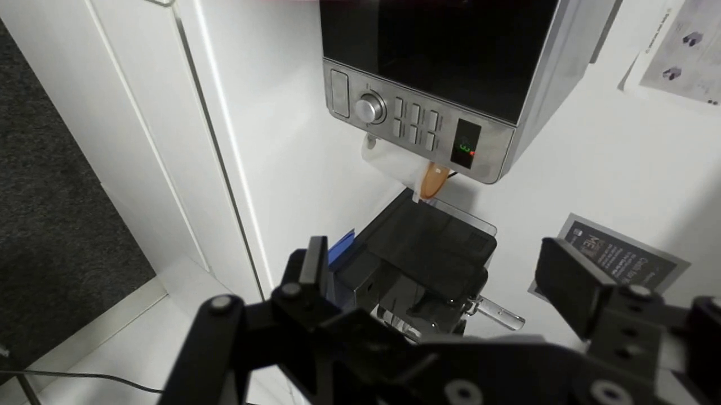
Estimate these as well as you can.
I need to know whether the round knob is too wide for fingers that open to 2.6 in. Is it? no
in the image, relative to the button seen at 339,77, is the display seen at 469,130 left or right? right
What is the camera-frame offset (left/right, up/down, forward/back) of the display seen at 469,130 relative to the round knob seen at 369,106? [inches] right: 3.8 in; down: 1.5 in; back: 2.2 in
In terms of the image's left and right, which way does the microwave seen at 454,72 go to reach the button? left
